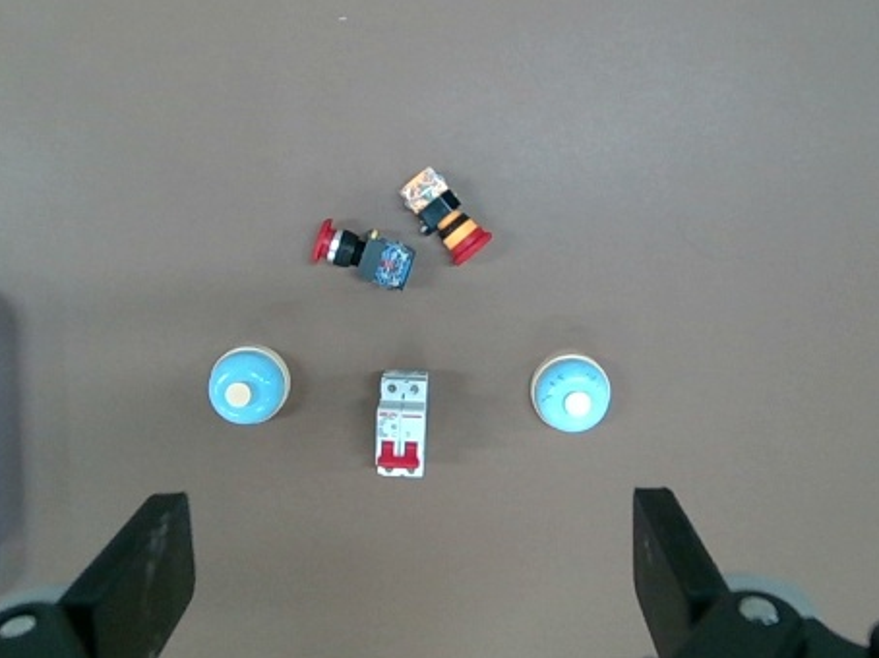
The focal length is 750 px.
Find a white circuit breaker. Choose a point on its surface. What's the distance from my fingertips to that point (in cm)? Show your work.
Where the fingertips would meet: pixel (411, 504), depth ~ 16.4 cm
White circuit breaker: pixel (403, 388), depth ~ 58.2 cm
Ahead = object depth - fingertip depth = 58.2 - 16.4 = 41.8 cm
Right of the fingertips ~ -3.4 cm
Down from the fingertips ~ 6.2 cm
Total distance = sqrt(ahead**2 + right**2 + down**2) = sqrt(41.8**2 + (-3.4)**2 + 6.2**2) = 42.4 cm
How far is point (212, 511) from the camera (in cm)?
63.0
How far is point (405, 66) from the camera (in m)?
0.610
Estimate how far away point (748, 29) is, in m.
0.608
